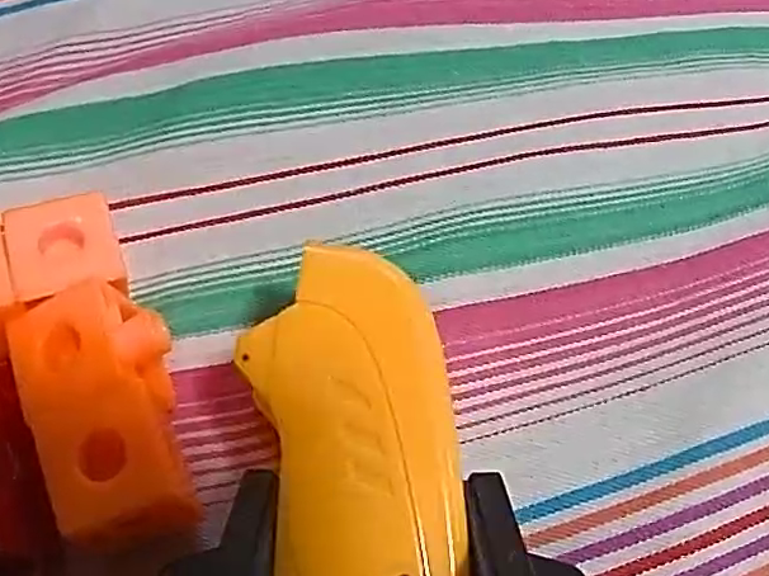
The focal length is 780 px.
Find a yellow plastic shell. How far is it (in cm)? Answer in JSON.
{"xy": [362, 433], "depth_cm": 10.9}
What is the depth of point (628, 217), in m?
0.154
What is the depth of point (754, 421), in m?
0.133
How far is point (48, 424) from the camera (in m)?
0.108
